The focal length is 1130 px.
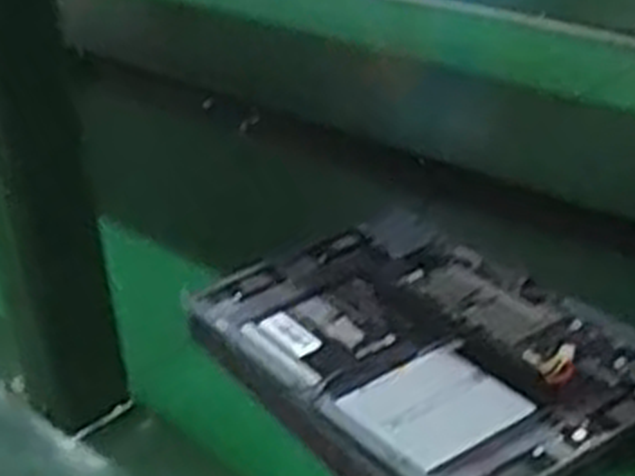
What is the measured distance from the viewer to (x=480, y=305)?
0.653 m

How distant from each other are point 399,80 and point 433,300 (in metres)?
0.829

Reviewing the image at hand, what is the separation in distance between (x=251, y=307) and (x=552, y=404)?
199 millimetres

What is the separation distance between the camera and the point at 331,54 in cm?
143.1

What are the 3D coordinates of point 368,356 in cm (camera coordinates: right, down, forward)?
(2.8, 6.5, 62.1)

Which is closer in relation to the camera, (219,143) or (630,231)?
(630,231)

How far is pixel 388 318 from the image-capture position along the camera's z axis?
650 millimetres

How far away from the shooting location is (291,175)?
979mm

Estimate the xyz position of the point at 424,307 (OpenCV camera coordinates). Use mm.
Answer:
(62, 40, 657)

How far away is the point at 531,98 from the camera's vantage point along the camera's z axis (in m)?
1.447

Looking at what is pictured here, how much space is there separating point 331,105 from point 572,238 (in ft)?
2.350

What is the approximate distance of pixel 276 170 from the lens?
98.1 cm

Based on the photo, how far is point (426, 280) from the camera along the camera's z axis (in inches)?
27.04

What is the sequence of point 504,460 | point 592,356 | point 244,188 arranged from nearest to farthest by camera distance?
point 504,460 → point 592,356 → point 244,188

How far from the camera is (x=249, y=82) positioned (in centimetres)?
143.3

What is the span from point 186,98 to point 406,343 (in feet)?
1.585

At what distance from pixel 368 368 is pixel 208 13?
83.2 cm

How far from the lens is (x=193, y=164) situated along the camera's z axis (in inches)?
37.38

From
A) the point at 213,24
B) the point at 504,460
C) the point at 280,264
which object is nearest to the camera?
the point at 504,460

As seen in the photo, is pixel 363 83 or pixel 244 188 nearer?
pixel 244 188

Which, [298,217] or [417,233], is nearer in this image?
[417,233]

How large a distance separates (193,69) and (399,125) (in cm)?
28.8

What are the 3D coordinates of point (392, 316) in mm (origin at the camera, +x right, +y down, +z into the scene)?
(43, 45, 652)
